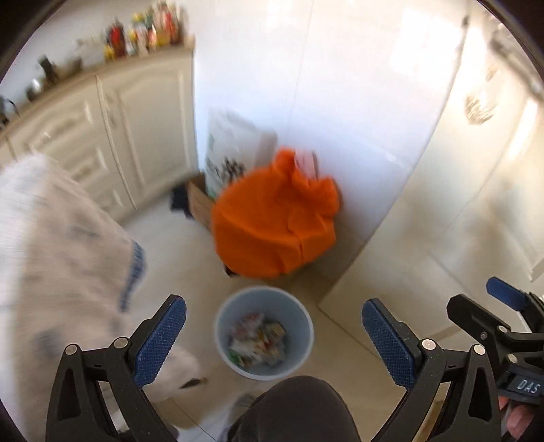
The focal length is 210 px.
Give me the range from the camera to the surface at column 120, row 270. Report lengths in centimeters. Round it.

26 centimeters

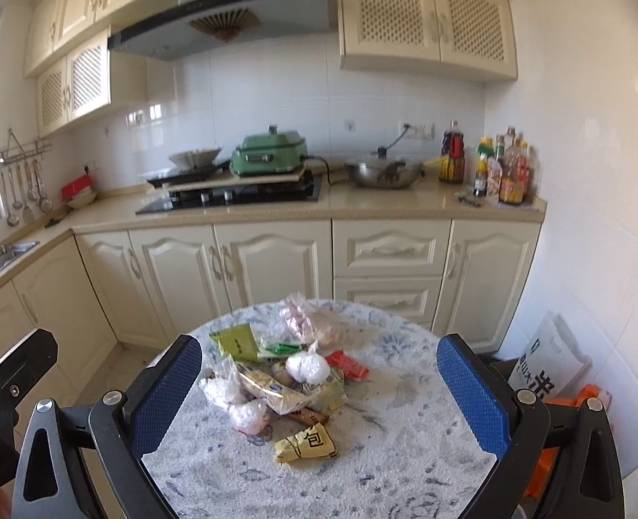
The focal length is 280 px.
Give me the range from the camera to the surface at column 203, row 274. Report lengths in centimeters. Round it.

101 centimeters

